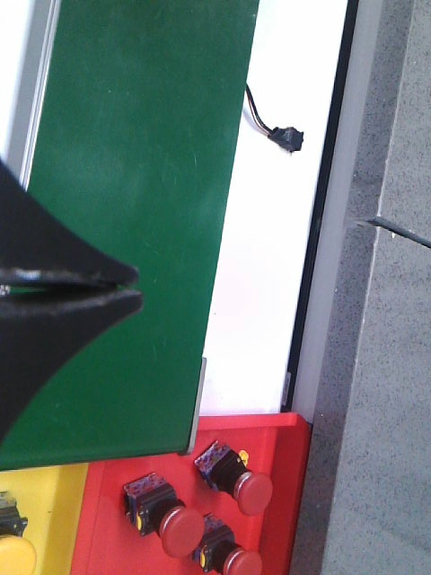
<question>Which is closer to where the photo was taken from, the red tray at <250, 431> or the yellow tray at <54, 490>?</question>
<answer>I'd say the yellow tray.</answer>
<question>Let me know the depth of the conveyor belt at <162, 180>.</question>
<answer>About 0.32 m from the camera.</answer>
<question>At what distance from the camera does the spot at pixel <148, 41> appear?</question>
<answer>The spot at pixel <148, 41> sits about 0.31 m away.</answer>
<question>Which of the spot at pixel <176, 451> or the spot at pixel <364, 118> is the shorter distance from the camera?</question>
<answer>Closer: the spot at pixel <176, 451></answer>
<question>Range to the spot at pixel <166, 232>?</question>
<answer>Looks like 0.33 m.</answer>
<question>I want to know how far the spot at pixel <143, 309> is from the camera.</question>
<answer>The spot at pixel <143, 309> sits about 0.32 m away.</answer>
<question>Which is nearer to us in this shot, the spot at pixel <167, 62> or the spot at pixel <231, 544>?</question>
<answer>That's the spot at pixel <167, 62>.</answer>
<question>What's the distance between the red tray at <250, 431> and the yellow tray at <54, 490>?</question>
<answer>roughly 0.21 m</answer>
